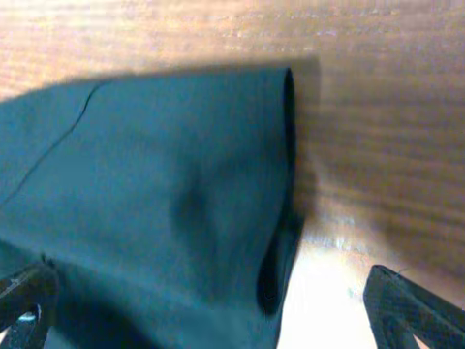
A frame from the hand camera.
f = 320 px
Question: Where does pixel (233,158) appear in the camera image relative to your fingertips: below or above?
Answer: Above

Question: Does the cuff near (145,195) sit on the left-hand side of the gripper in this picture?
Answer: Yes

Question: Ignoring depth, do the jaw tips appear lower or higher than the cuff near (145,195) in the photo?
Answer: Lower

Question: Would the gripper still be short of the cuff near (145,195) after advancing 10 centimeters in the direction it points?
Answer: No

